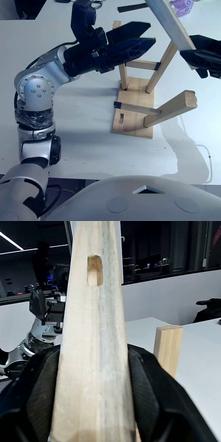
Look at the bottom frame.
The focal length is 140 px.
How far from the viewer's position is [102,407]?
0.066m

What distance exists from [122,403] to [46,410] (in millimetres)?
36

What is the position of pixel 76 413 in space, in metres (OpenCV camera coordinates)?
(-0.016, 0.039, 0.064)

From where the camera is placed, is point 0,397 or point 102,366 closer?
point 0,397

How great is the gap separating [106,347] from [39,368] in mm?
36

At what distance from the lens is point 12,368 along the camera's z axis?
338 millimetres

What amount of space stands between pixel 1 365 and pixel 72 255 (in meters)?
0.366

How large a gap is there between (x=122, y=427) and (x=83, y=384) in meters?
0.026

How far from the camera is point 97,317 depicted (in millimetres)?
88

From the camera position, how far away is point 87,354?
77mm

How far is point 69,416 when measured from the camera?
6.3 cm

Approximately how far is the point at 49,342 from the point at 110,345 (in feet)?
1.033

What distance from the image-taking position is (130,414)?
0.217 feet

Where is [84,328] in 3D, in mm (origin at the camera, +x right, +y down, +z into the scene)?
(-16, -2, 85)

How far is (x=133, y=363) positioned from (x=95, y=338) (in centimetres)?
2.6

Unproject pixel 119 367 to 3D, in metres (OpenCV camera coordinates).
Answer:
(0.005, 0.019, 0.075)

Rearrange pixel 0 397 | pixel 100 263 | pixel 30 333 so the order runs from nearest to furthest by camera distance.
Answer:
pixel 0 397, pixel 100 263, pixel 30 333

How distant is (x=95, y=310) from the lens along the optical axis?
9.1 centimetres

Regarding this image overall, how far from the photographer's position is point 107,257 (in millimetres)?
108

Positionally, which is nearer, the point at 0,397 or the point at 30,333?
the point at 0,397

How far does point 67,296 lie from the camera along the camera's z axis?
0.095 m

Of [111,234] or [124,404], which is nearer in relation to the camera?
[124,404]

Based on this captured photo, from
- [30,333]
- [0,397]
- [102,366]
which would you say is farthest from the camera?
[30,333]
